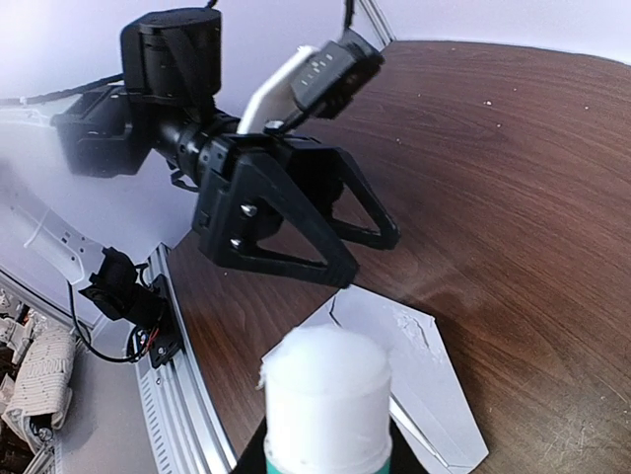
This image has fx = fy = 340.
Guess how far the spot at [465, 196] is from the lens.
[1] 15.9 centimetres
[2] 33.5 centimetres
2
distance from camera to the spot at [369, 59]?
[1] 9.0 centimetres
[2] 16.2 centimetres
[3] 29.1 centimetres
2
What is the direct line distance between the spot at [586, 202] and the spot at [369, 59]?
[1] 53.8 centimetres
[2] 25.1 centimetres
2
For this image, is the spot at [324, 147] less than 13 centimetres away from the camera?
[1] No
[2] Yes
1
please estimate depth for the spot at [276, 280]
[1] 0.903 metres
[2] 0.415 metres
2
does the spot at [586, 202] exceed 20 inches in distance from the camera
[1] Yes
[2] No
2
